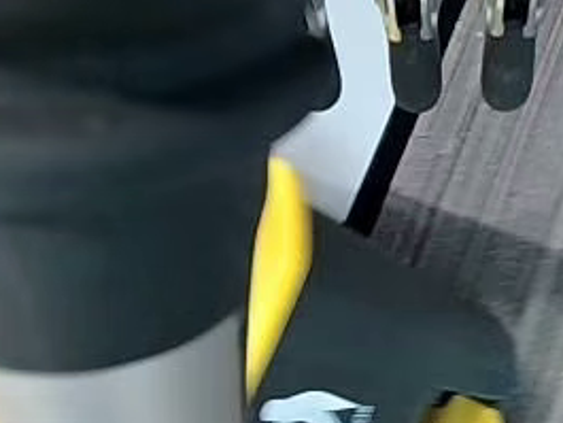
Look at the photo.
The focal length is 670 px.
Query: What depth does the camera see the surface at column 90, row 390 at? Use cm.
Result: around 6.3cm
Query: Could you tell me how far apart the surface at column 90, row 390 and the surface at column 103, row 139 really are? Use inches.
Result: around 1.0in
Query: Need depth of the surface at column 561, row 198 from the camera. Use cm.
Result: around 71.8cm
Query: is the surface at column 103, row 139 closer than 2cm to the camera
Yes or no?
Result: no
